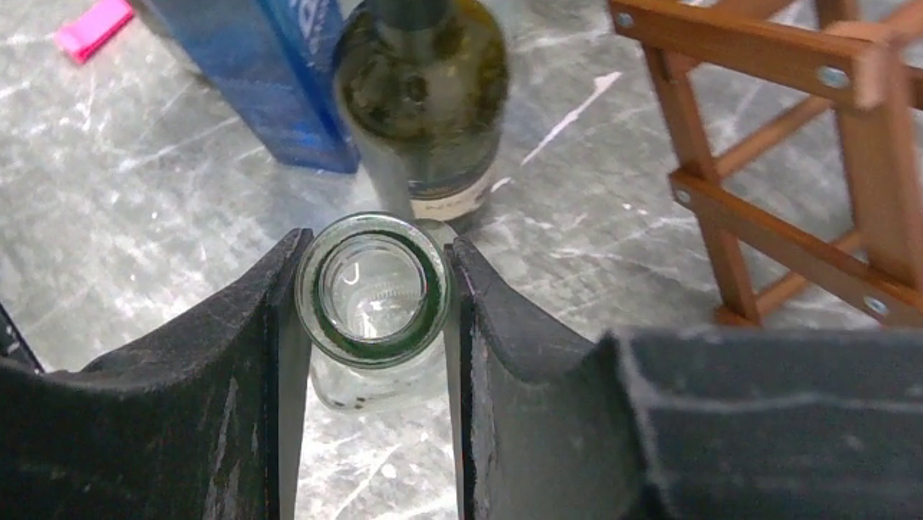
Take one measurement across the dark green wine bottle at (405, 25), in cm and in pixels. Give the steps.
Actual span: about 6.0 cm
Opposite edges: (345, 25), (500, 25)
Apparent span = 500 - 345 = 155 px
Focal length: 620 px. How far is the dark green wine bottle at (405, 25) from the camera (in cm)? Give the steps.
Distance from the camera = focal length * actual span / apparent span = 620 * 6.0 / 155 = 24.0 cm
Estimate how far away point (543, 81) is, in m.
0.449
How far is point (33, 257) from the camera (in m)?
0.437
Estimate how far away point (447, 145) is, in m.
0.248
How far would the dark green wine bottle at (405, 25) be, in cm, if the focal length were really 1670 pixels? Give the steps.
Distance from the camera = focal length * actual span / apparent span = 1670 * 6.0 / 155 = 64.6 cm
